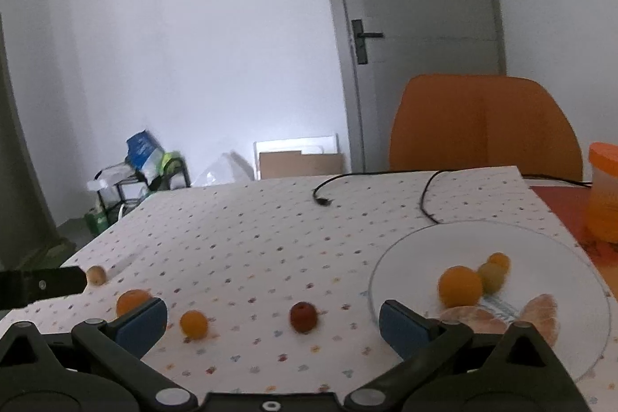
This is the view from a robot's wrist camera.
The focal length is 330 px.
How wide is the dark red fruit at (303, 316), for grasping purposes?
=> approx. 2.4 centimetres
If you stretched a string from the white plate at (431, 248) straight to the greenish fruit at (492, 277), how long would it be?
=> approx. 6.6 centimetres
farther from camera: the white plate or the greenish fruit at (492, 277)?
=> the white plate
